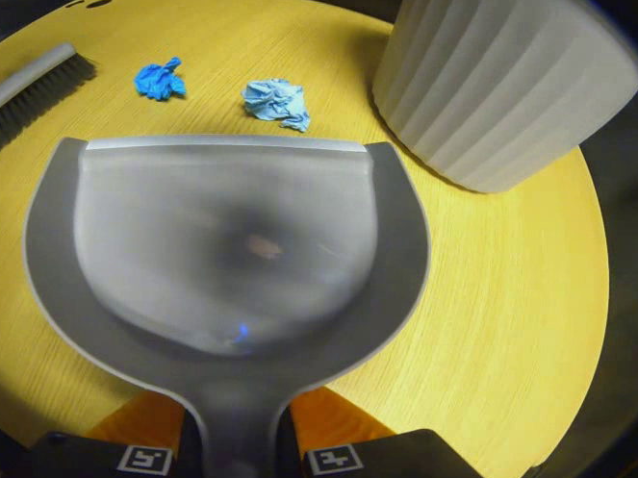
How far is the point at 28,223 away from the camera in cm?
9.6

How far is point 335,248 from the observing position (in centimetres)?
17.6

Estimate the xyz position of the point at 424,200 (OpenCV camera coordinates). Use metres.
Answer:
(0.092, -0.036, 0.250)

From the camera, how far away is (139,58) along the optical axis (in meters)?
0.242

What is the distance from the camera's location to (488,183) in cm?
24.4

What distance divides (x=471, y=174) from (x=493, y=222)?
63mm

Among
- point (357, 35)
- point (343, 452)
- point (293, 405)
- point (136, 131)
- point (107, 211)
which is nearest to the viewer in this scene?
point (343, 452)

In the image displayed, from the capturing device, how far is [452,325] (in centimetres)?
21.2

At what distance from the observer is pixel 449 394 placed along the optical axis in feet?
0.630

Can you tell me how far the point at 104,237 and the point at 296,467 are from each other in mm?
157

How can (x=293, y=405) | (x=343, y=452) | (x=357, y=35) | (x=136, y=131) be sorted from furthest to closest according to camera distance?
(x=357, y=35)
(x=136, y=131)
(x=293, y=405)
(x=343, y=452)

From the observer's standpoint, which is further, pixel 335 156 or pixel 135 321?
pixel 335 156

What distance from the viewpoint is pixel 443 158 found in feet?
0.787

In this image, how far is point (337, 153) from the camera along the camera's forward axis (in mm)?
184

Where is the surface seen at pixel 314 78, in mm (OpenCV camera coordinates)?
(6, -186, 280)

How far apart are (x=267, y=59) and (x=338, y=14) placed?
0.239 metres

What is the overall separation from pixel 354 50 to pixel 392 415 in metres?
0.430

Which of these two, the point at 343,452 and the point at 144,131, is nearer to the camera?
the point at 343,452

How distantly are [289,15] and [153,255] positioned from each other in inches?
17.10

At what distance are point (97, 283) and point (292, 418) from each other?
0.124m

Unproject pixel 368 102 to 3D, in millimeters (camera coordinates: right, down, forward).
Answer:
(58, -154, 284)

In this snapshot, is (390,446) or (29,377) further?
(29,377)

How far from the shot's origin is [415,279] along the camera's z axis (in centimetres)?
14.5
